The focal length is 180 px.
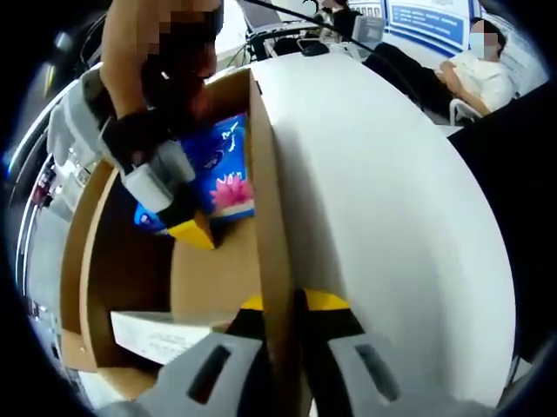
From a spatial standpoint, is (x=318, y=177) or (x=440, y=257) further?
(x=318, y=177)

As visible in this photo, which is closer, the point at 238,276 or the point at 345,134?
the point at 238,276

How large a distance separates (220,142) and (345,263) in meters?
0.138

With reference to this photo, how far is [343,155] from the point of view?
0.184 meters

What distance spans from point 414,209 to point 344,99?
20.5 centimetres

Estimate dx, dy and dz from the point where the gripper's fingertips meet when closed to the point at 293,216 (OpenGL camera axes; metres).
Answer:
(0.007, 0.046, -0.038)

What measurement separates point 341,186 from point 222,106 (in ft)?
0.542

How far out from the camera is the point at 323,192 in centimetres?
16.7

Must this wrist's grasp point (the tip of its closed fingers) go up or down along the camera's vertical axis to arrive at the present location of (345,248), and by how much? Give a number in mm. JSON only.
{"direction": "up", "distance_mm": 22}

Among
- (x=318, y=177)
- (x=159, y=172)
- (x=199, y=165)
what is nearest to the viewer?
(x=159, y=172)

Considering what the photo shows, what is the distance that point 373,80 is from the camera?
0.880ft

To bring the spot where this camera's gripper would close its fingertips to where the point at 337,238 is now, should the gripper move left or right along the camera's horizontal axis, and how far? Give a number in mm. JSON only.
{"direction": "right", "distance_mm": 42}

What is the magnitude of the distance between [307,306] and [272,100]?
31.4 centimetres

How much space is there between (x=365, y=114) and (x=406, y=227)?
169mm

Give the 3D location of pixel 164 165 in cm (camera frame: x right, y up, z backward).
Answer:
(-8.2, 3.0, -9.8)

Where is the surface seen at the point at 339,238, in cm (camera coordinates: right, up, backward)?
(4.1, -2.2, -14.3)

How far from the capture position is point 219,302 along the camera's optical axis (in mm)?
134

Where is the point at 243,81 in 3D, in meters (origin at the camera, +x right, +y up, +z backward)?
(-0.051, 0.147, -0.164)

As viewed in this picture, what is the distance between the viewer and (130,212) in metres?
0.137

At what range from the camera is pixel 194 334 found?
6.4 cm

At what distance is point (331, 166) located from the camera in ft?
0.590

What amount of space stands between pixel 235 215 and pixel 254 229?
2.3cm

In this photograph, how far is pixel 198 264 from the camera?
15.5 cm

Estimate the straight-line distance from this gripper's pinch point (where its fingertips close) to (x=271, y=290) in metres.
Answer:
0.056

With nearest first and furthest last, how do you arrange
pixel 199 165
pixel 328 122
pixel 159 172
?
pixel 159 172 < pixel 199 165 < pixel 328 122

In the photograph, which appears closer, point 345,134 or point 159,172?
point 159,172

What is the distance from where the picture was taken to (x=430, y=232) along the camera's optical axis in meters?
0.125
